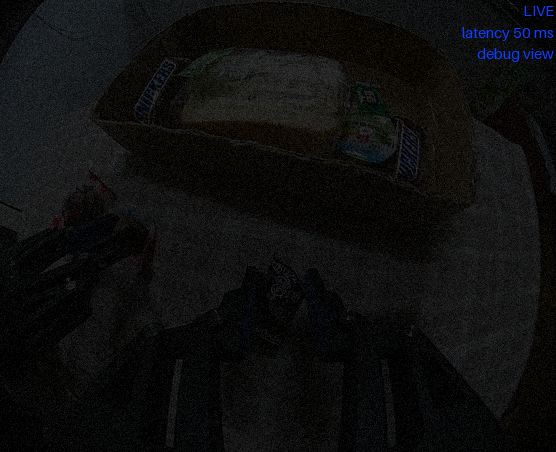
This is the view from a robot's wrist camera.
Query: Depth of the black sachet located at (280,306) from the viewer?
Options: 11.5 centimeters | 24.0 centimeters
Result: 11.5 centimeters
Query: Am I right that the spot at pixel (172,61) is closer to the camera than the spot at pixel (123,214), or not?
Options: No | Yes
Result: Yes
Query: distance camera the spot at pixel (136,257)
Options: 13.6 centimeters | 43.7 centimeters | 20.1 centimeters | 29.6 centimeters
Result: 13.6 centimeters
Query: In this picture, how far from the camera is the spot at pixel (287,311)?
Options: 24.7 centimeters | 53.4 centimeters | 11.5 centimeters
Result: 11.5 centimeters
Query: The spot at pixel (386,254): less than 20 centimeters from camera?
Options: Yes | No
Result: Yes
